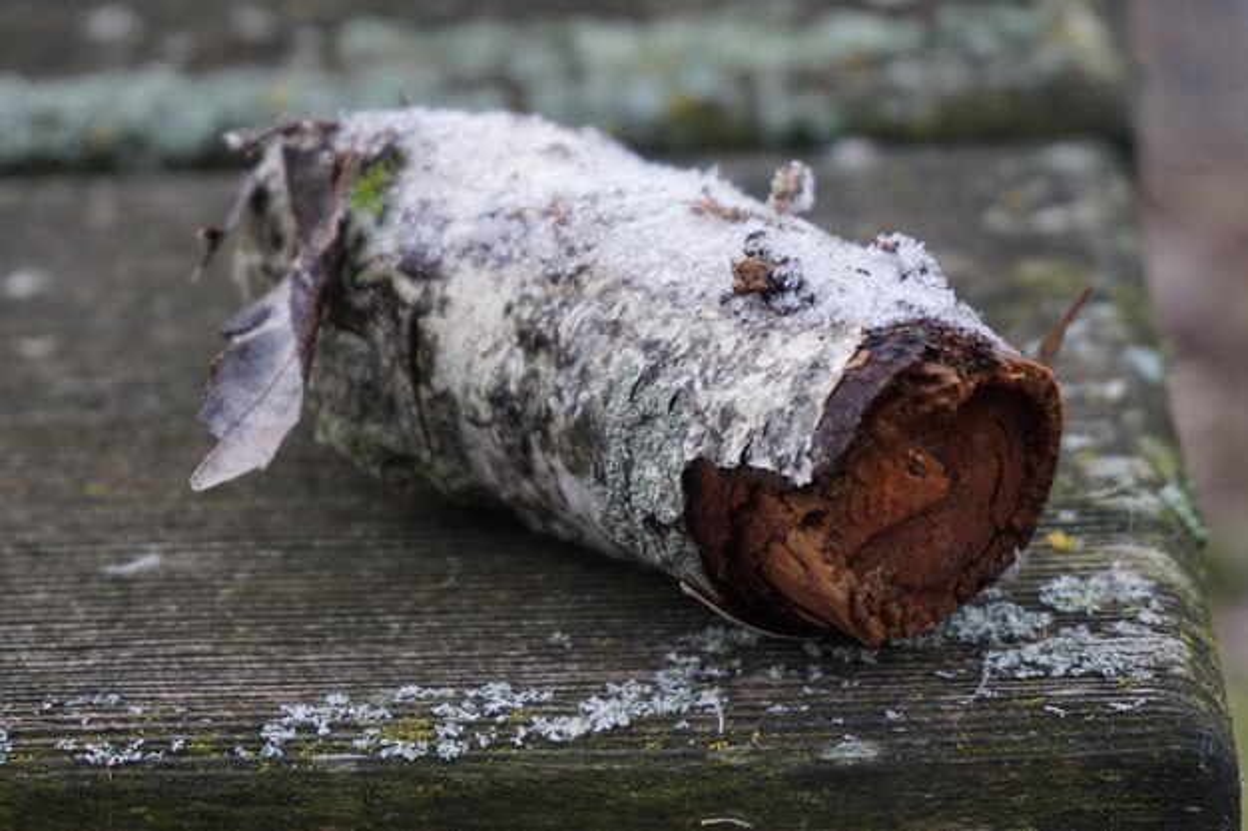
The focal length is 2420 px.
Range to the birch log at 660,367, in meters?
0.322 meters.
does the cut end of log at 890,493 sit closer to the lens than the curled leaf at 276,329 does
Yes.
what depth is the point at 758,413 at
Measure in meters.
0.307 meters.
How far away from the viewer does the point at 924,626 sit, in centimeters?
32.1 centimeters.
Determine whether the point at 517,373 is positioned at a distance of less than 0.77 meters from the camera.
Yes.
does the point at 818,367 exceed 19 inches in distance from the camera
No.
